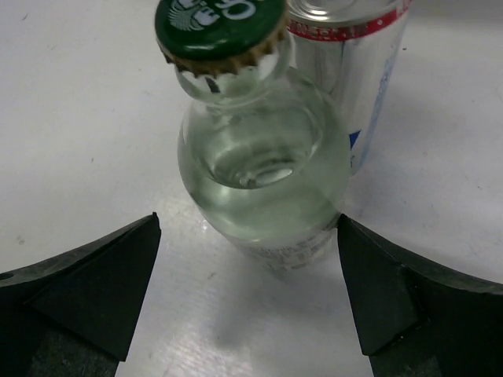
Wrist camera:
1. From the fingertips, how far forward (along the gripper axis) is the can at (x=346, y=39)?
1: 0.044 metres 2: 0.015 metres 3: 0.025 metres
3
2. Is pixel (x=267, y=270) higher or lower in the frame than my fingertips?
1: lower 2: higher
1
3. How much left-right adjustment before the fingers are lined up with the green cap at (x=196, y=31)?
0.006 metres left
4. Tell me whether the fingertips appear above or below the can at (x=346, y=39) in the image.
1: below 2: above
1
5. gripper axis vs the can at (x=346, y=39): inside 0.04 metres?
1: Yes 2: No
2
